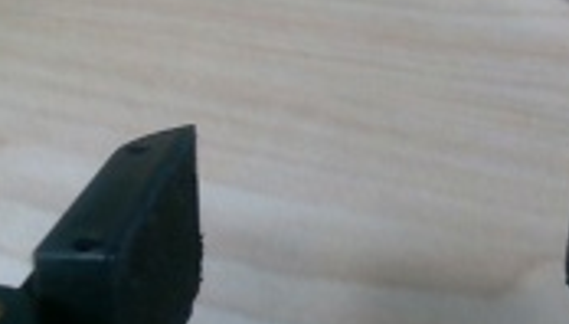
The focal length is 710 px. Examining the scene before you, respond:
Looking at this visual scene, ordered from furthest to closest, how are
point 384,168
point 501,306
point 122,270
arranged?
point 384,168
point 501,306
point 122,270

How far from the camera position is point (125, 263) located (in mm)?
72

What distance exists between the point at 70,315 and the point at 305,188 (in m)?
0.103

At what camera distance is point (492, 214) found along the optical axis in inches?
6.42

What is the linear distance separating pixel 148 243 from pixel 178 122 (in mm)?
109

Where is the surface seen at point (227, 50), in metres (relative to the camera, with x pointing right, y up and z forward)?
(-0.016, 0.031, 0.200)

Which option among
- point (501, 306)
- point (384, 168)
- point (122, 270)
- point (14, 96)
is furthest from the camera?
point (14, 96)

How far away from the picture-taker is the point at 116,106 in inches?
7.51

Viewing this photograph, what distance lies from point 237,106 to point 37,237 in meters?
0.059

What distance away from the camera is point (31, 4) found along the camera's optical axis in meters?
0.218

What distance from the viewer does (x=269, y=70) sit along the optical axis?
0.195 metres

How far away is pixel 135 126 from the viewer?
18.6 cm

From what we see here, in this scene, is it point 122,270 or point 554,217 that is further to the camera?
point 554,217

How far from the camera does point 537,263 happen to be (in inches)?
6.09

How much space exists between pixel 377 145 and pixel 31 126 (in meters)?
0.090

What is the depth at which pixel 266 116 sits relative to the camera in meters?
0.185

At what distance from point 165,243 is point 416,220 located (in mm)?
89

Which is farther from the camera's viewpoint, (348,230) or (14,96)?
(14,96)

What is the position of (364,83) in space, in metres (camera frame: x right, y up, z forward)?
(0.022, 0.021, 0.190)

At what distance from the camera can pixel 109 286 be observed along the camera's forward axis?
70mm

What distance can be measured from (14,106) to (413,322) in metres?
0.119

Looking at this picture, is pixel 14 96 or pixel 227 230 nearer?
pixel 227 230

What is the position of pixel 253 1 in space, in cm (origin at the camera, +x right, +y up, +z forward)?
(-0.9, 4.8, 21.3)
